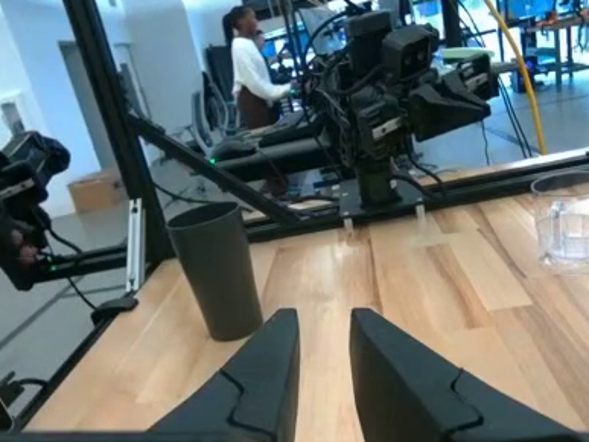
For point (x=242, y=380) and point (x=387, y=142), whose distance to the camera is larger? Tell me briefly.
Answer: Farther: point (x=387, y=142)
What is the depth value of point (x=369, y=177)? Tell me briefly.
Answer: That's 28.4 inches.
closer one? point (x=89, y=389) / point (x=47, y=51)
Tell me briefly.
Answer: Point (x=89, y=389), I think.
Need depth of point (x=370, y=40) from the camera. Tell me briefly.
Answer: Roughly 23.7 inches.
Could you work out the distance between point (x=387, y=142) and point (x=47, y=51)? Tell me briefly.
Answer: 218.7 inches or so.
Camera-to-point (x=96, y=397) range? Tell me briefly.
Answer: Looks like 17.1 inches.
